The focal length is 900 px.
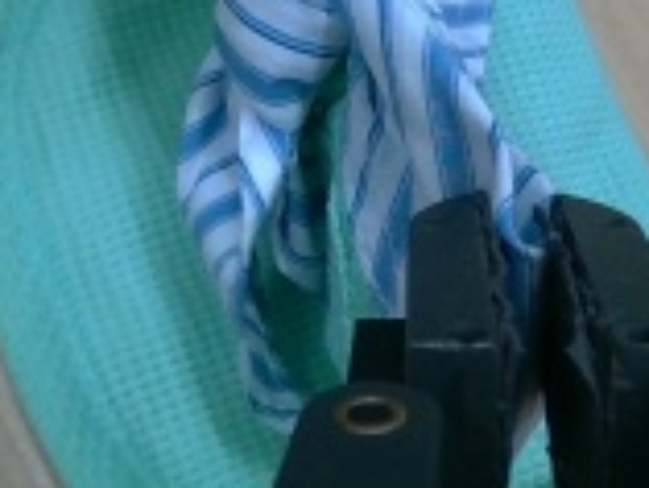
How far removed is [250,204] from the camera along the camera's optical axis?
99 mm

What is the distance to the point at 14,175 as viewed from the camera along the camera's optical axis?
16.9 centimetres

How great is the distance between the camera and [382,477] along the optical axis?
0.061 metres

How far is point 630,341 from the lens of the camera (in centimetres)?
6.8

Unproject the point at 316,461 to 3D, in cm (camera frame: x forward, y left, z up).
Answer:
(6.4, 0.0, -1.5)

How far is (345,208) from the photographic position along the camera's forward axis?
9.9cm

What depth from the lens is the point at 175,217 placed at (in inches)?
6.64

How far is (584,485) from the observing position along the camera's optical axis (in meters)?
0.075

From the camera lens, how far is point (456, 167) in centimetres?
9.0

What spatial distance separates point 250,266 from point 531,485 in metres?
0.078

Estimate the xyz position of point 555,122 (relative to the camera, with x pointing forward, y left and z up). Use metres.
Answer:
(0.174, -0.046, 0.024)

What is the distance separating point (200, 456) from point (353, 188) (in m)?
0.074

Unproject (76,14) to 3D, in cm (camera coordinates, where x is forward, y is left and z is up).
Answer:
(18.2, 4.8, 4.5)

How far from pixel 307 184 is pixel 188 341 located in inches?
2.41

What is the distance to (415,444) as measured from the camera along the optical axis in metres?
0.063
